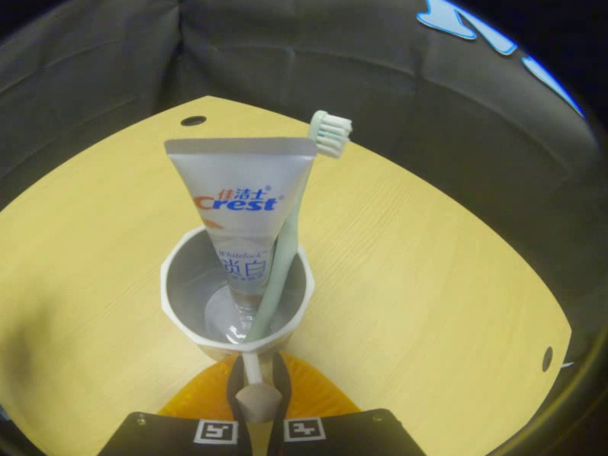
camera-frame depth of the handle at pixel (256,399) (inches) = 3.2
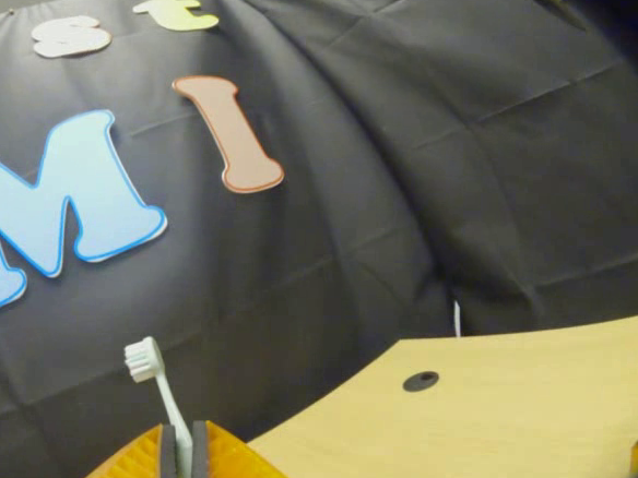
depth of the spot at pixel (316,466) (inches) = 12.6
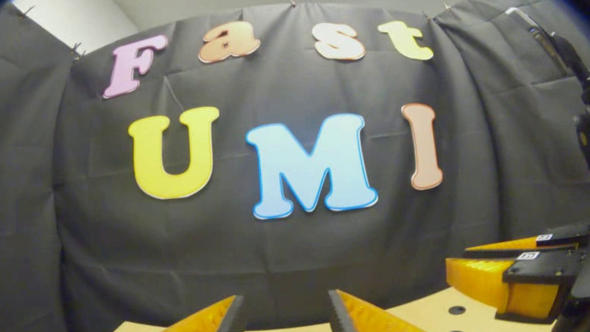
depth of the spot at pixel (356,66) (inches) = 27.1
